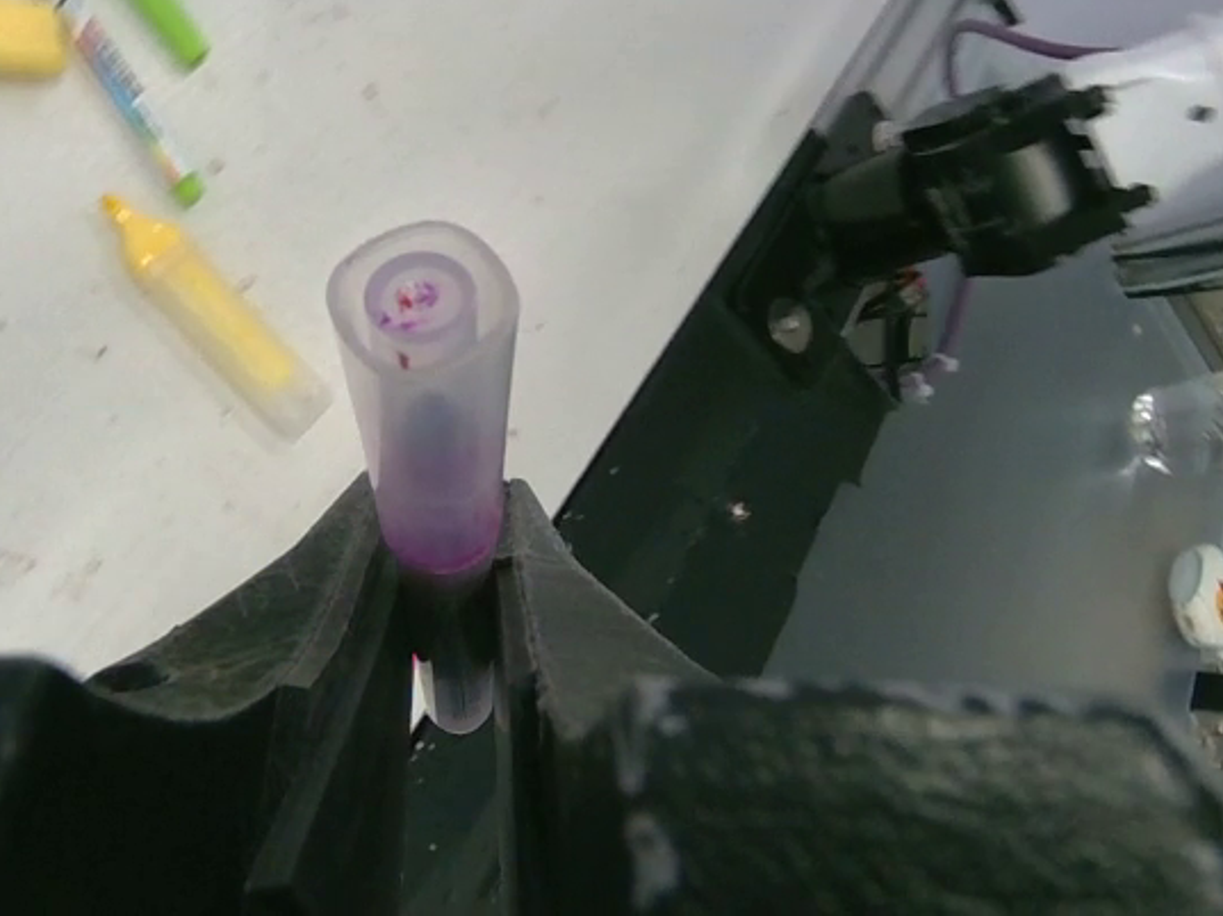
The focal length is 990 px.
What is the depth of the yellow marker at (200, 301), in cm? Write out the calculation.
Real size ≈ 10.4 cm
Edge pixels: (104, 196), (312, 423)
Size in pixels = sqrt((312 - 104)^2 + (423 - 196)^2) = 308 px
Depth = focal length * real size / size in pixels = 990 * 10.4 / 308 = 33.4 cm
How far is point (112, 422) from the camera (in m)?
0.32
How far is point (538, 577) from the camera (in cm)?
10.0
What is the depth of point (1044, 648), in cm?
60.9
